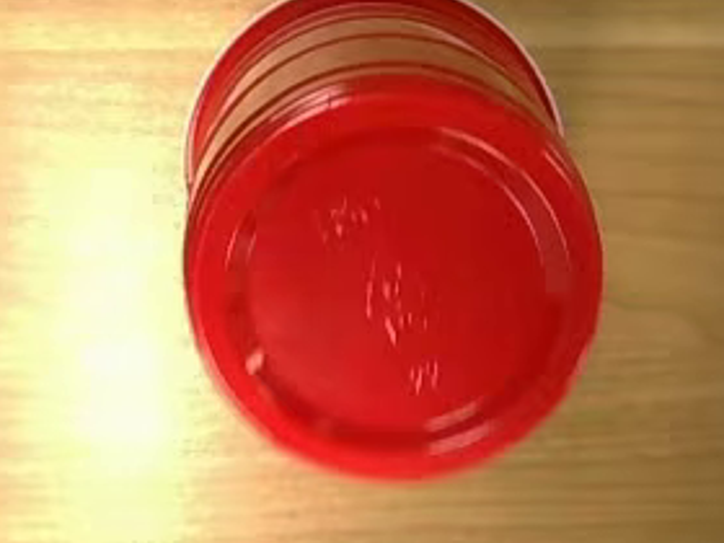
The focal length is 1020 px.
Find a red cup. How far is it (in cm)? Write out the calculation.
Pixel: (396, 236)
Endpoints: (187, 228), (596, 228)
Size in pixels = 596 − 187 = 409 px
Actual size ≈ 5.9 cm
Distance = focal length × actual size ÷ size in pixels = 1020 × 5.9 ÷ 409 = 14.7 cm
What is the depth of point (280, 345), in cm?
15.1
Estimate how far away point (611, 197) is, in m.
0.253
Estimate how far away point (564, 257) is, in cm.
14.4
